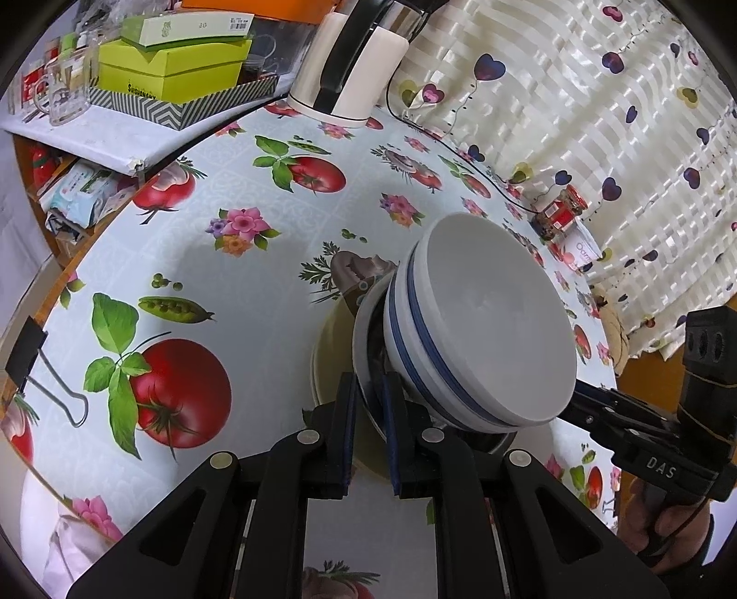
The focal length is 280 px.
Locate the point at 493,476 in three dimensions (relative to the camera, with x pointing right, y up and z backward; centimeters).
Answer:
(3.5, -4.7, -6.3)

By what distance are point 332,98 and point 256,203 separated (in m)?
0.237

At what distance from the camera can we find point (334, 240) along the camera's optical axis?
0.243 metres

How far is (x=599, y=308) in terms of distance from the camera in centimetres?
63.6

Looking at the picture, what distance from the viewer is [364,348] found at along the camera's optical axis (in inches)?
5.10

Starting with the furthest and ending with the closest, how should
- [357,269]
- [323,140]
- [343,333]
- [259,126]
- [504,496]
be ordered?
[323,140] → [259,126] → [357,269] → [343,333] → [504,496]

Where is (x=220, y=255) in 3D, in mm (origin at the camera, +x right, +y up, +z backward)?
(-108, 40, -189)

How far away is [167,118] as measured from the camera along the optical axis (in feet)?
0.714

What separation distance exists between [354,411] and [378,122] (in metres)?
0.530

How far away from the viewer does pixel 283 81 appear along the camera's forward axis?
1.301 feet

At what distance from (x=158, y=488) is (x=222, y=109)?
16.62 inches

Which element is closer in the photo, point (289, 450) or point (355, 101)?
point (289, 450)

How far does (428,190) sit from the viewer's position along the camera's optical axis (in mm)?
368

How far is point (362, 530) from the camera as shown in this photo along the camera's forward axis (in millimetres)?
137

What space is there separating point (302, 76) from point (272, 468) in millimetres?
469

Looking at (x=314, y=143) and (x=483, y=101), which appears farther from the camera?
(x=483, y=101)

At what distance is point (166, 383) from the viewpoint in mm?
133

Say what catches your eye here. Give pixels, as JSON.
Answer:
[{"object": "binder clip", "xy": [42, 369]}]
